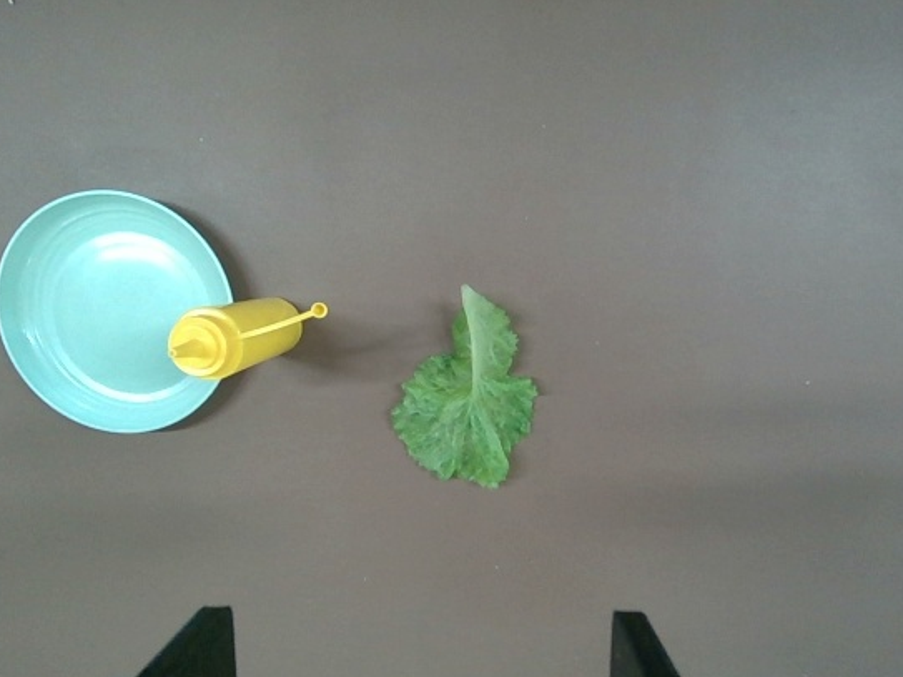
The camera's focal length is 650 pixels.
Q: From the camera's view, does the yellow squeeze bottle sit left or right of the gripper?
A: left
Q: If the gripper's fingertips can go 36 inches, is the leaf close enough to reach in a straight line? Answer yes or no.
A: Yes
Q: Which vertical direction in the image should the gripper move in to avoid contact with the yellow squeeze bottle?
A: down
